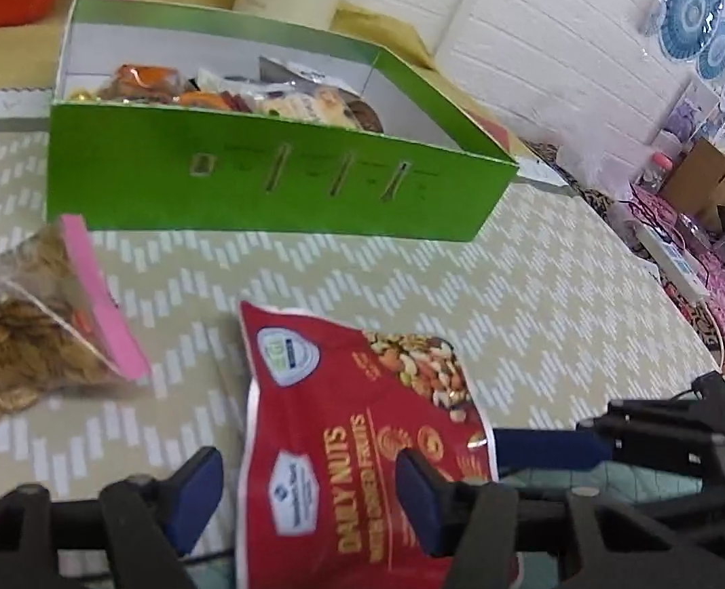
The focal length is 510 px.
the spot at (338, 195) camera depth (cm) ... 27
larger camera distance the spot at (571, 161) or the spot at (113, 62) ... spot at (571, 161)
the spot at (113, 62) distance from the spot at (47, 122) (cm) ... 10
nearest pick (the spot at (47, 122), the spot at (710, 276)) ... spot at (47, 122)
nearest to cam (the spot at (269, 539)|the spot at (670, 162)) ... spot at (269, 539)
